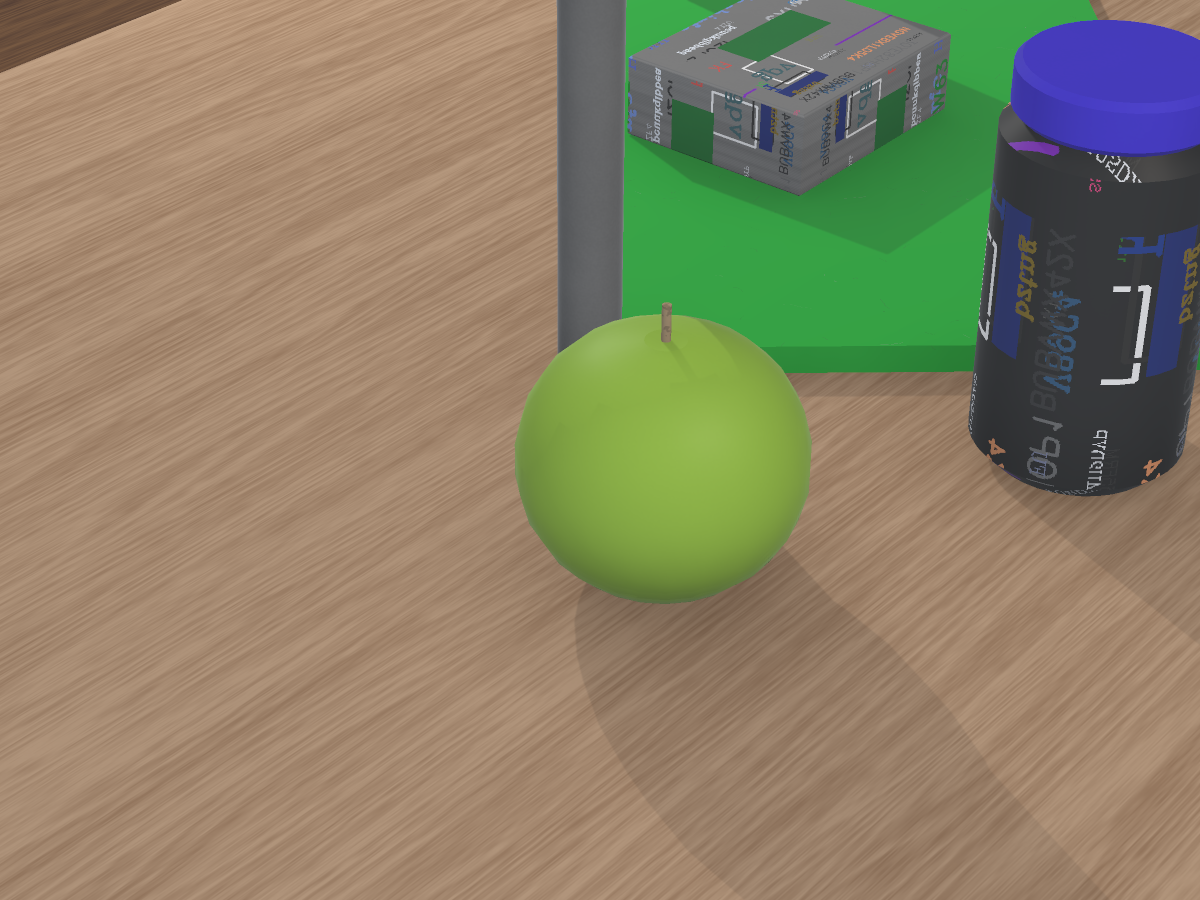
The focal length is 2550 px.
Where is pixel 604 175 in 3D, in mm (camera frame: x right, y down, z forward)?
(1, -77, 714)

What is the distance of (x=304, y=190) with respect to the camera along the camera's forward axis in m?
0.859

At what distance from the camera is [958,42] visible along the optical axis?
3.091ft

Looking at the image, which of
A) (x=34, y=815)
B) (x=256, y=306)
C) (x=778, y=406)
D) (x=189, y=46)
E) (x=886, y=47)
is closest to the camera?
(x=34, y=815)

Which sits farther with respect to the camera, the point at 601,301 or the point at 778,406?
the point at 601,301

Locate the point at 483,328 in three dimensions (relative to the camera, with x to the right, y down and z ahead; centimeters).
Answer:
(-3.6, -3.7, 78.2)

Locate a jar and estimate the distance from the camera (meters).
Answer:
(1092, 261), 0.661 meters

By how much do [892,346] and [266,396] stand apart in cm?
18.6

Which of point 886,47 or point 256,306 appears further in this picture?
point 886,47

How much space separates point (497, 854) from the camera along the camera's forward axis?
58.3cm

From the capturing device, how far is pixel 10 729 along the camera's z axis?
0.619 metres

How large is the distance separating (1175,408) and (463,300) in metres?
0.227

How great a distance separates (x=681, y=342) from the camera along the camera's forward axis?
2.092 ft

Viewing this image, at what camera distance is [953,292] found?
78.5cm

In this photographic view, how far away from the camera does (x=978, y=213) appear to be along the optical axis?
82.8 centimetres

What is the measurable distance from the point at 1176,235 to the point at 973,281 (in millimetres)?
135

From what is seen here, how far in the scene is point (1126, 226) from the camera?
2.147 feet

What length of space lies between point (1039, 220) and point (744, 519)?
11.5 centimetres
